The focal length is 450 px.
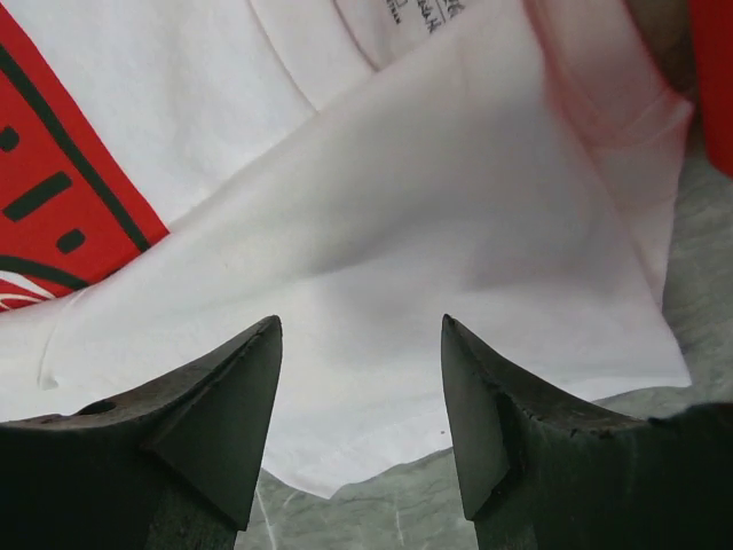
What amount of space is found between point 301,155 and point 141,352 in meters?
0.12

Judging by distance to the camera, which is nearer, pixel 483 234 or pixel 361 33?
pixel 361 33

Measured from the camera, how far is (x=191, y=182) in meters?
0.16

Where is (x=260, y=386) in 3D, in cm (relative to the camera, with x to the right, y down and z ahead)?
(-3.1, 3.1, 12.2)

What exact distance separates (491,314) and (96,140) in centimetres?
15.9

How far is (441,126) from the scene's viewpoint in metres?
0.14

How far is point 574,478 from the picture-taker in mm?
51

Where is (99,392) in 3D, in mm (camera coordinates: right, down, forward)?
(-136, 59, 218)

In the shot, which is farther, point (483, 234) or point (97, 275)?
point (97, 275)

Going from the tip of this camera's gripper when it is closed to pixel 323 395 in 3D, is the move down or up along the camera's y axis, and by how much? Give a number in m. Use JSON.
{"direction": "down", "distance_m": 0.038}

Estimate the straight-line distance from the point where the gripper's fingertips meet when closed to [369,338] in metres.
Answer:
0.04

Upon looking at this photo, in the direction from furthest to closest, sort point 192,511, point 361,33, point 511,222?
point 511,222 → point 361,33 → point 192,511

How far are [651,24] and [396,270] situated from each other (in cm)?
10.9

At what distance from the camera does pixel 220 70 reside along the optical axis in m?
0.14

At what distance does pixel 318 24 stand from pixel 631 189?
0.11 metres

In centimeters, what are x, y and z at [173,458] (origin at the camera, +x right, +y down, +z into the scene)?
(-3.2, 3.0, 7.1)

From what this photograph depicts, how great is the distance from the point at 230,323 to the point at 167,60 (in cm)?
10.2

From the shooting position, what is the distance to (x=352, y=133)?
0.488ft

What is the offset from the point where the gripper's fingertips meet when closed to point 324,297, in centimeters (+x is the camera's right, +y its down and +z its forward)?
(-1.5, -0.9, 3.1)

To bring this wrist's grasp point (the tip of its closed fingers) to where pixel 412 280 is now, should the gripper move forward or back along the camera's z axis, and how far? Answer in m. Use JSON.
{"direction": "forward", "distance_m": 0.023}

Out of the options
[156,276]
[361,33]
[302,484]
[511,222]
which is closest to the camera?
[361,33]

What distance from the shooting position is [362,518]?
24.5cm

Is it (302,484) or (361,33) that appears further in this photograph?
(302,484)

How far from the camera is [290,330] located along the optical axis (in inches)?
7.44

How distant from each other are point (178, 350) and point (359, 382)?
0.08m

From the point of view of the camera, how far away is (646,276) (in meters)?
0.16

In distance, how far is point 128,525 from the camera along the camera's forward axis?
63 mm
